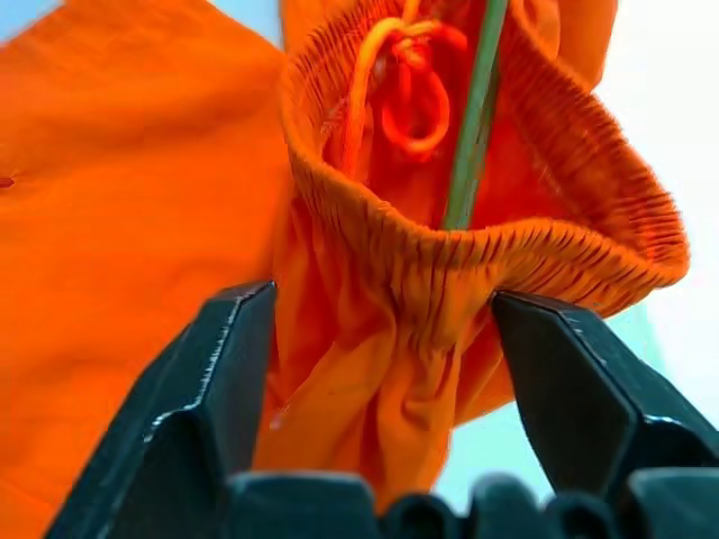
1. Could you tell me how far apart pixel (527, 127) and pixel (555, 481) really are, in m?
0.098 m
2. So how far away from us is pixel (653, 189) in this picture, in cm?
10.7 cm
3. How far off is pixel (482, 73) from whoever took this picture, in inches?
4.7 in
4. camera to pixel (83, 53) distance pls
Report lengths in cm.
21.6 cm
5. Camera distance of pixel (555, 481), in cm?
7.7 cm
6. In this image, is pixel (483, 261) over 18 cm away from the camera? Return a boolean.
false
